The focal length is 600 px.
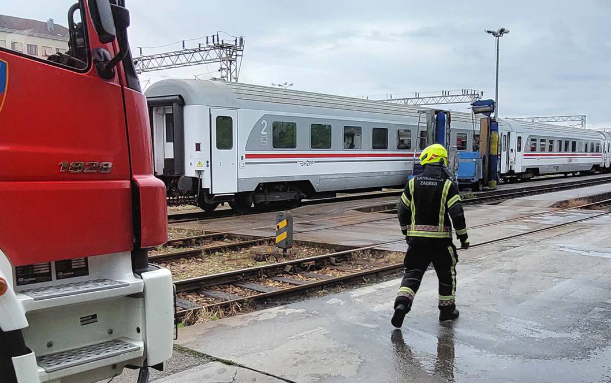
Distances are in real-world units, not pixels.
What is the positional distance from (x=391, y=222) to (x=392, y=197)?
26.6ft

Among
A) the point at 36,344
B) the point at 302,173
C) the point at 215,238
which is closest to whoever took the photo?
the point at 36,344

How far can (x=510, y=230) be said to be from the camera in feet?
43.0

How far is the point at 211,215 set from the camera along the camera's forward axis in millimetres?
16807

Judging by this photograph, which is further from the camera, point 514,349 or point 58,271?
point 514,349

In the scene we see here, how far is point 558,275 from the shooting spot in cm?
836

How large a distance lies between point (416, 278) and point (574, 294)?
263 cm

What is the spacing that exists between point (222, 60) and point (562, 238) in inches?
1099

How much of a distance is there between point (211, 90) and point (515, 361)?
12621 mm

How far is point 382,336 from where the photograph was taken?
18.9 ft

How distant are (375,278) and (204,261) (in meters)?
2.97

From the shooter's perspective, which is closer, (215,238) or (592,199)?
(215,238)

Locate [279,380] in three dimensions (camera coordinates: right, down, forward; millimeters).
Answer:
(-197, 1494, 4696)

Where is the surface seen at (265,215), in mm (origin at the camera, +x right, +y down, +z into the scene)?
(-1055, 688, 16630)

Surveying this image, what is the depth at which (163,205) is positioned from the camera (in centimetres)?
322

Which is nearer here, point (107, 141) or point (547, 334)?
point (107, 141)

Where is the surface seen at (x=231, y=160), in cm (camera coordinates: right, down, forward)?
(-193, -78, 1645)

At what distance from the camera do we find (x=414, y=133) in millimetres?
23249

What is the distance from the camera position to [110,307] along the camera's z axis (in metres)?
3.06

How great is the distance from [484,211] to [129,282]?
51.3ft

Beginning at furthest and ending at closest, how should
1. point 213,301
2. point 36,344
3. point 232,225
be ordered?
point 232,225, point 213,301, point 36,344

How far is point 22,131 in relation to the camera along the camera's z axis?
276 cm

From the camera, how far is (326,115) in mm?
19339
